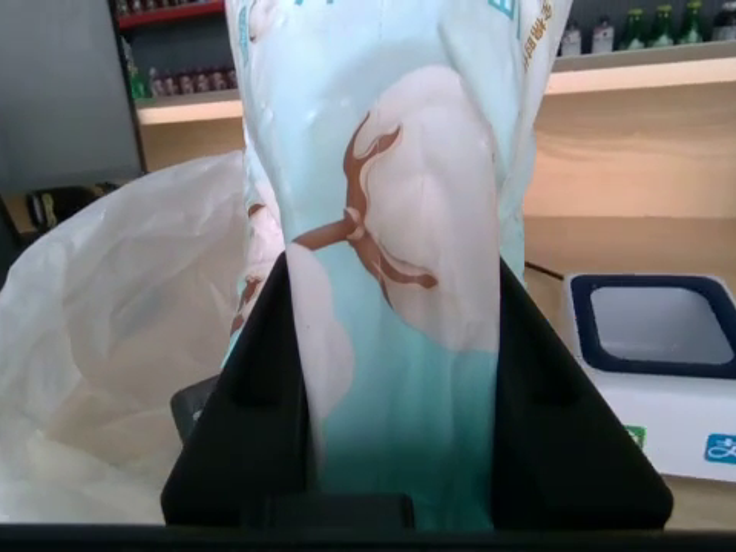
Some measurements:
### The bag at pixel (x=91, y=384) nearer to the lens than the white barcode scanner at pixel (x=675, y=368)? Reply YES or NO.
NO

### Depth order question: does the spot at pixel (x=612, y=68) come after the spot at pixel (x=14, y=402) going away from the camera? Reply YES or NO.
YES

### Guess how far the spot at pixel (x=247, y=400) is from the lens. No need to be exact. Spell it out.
Eight centimetres

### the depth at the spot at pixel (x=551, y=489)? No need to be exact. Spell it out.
Seven centimetres

